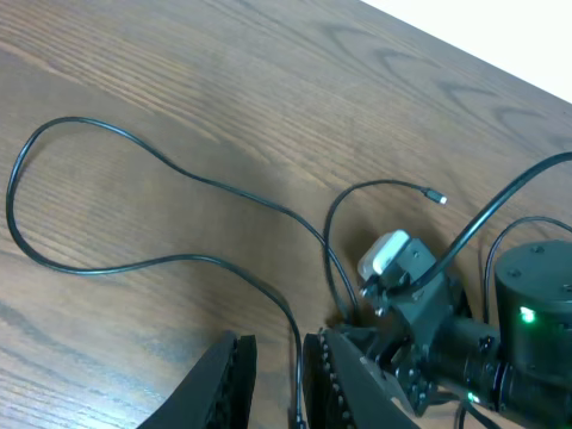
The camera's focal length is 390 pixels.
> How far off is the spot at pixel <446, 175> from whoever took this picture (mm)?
~511 millimeters
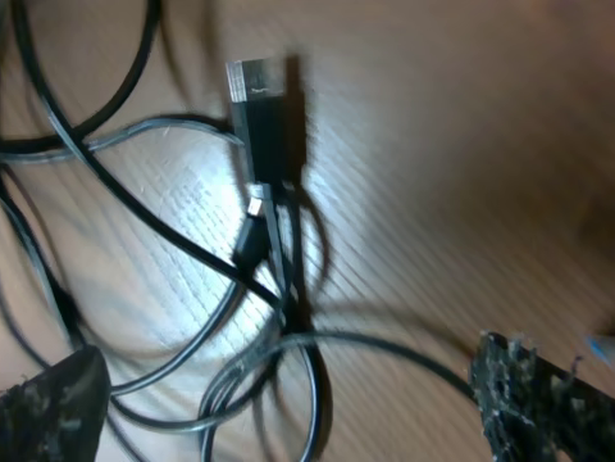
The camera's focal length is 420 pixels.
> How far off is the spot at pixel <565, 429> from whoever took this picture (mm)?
~64 millimeters
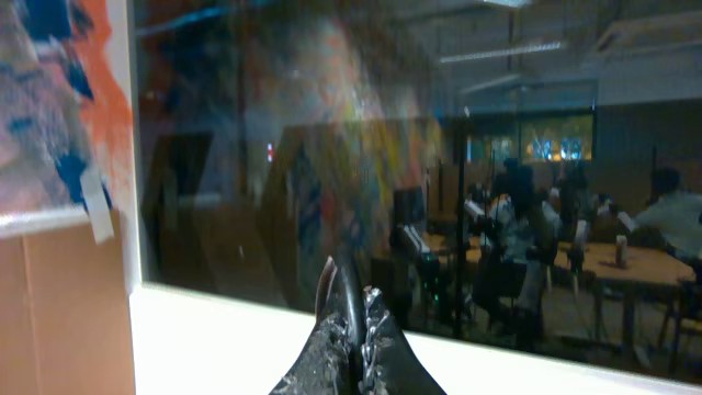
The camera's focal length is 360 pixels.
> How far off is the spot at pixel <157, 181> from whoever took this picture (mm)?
~968 millimeters
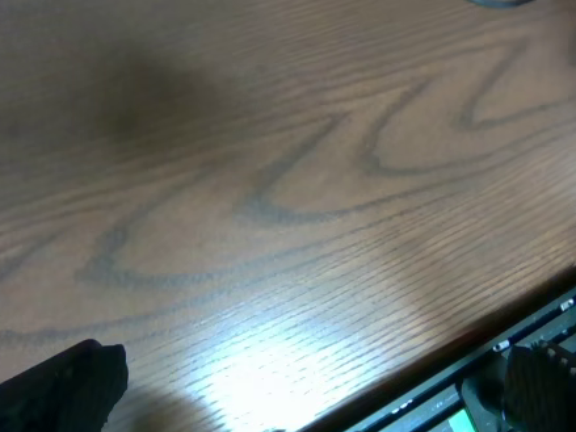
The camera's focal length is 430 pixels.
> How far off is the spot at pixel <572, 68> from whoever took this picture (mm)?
~375 millimeters
